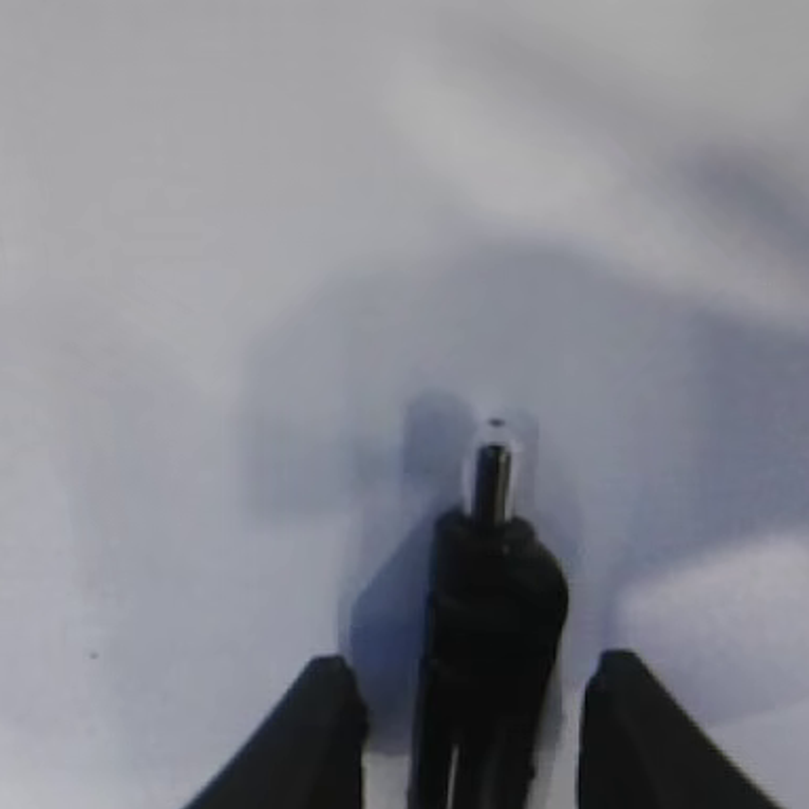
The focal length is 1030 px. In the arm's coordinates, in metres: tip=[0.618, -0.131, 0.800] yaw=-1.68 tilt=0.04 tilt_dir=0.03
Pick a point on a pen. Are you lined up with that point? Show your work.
Pen: at (474, 700)
Where the gripper would land: (465, 684)
Gap right in the image ~ 0.001 m
Gap up in the image ~ 0.001 m
Image right, in the arm's axes = (cos(yaw), sin(yaw)) = (cos(-1.68), sin(-1.68)) = (-0.109, -0.994)
Image up, in the arm's axes = (-sin(yaw), cos(yaw)) = (0.994, -0.109)
Move = gap right * image right + gap up * image up = 0.001 * (-0.109, -0.994) + 0.001 * (0.994, -0.109) = (0.001, -0.001) m
New position = tip + move = (0.618, -0.131) + (0.001, -0.001) = (0.619, -0.132) m
Distance to move = sqrt(0.001**2 + (-0.001)**2) = 0.001 m
Lined up (within 0.02 m)? 0.001 < 0.02, so yes
